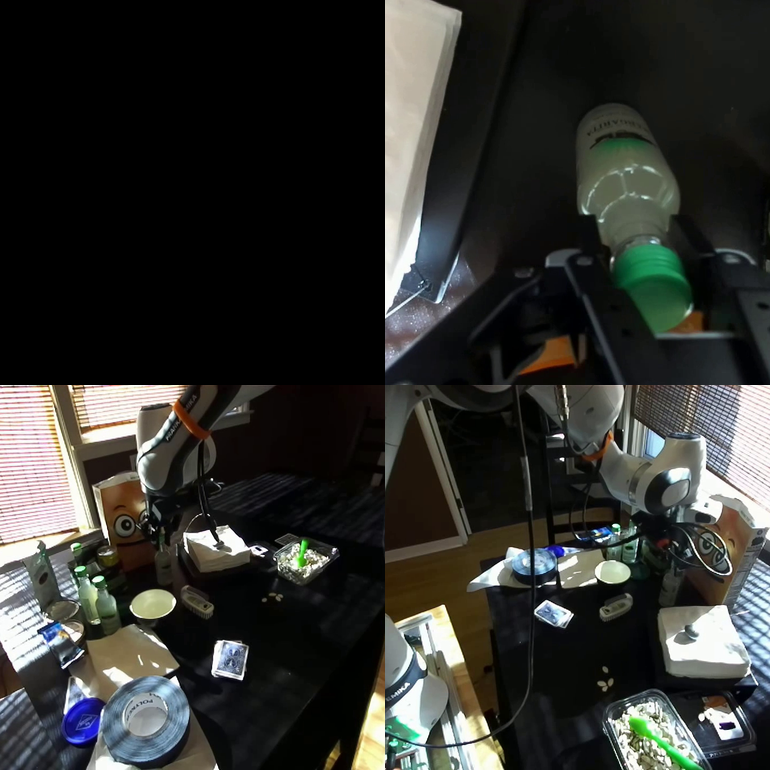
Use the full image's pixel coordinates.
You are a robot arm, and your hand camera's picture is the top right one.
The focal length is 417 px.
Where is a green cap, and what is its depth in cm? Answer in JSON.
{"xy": [651, 270], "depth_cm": 13.3}
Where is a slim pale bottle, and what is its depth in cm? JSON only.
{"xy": [626, 169], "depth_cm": 18.4}
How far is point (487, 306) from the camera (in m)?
0.104
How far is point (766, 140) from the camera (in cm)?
28.2
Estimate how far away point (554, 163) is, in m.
0.293
